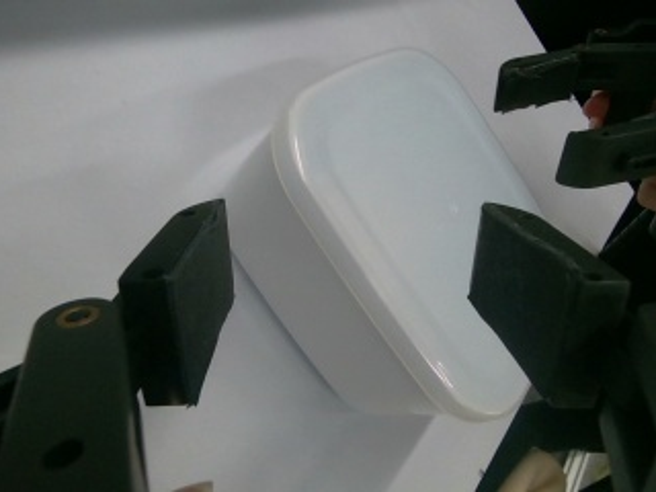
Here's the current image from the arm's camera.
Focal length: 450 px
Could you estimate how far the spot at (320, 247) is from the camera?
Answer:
Approximately 134 millimeters.
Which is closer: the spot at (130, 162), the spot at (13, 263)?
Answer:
The spot at (13, 263).
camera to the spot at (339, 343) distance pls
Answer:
Approximately 156 millimeters.
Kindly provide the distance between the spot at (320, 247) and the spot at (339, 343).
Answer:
Approximately 41 millimeters.
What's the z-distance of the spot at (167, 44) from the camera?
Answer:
Approximately 188 millimeters.
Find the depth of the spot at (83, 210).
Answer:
Approximately 147 millimeters.
